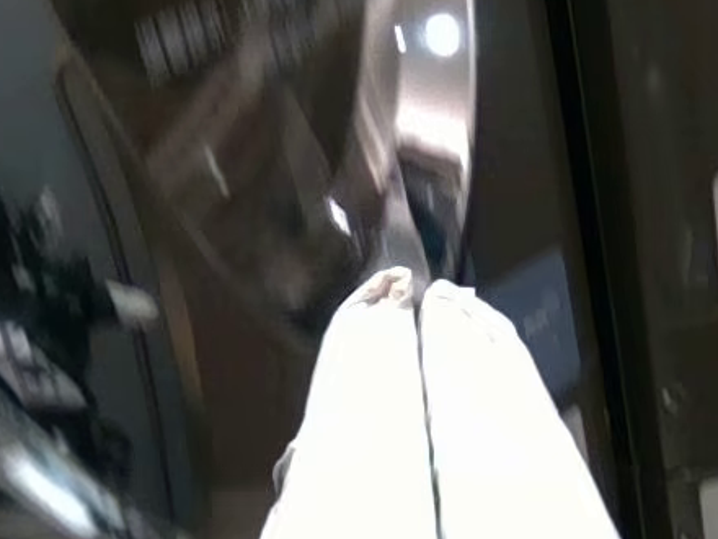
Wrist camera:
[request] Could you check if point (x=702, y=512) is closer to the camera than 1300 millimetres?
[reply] Yes.
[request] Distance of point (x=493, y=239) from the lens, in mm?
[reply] The camera is 656 millimetres from point (x=493, y=239).
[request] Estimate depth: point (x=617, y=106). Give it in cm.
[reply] Maybe 71.9 centimetres.
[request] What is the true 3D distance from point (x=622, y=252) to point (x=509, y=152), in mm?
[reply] That's roughly 156 millimetres.
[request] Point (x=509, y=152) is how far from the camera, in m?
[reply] I'd estimate 0.656 metres.
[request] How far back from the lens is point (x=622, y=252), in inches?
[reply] The camera is 30.2 inches from point (x=622, y=252).
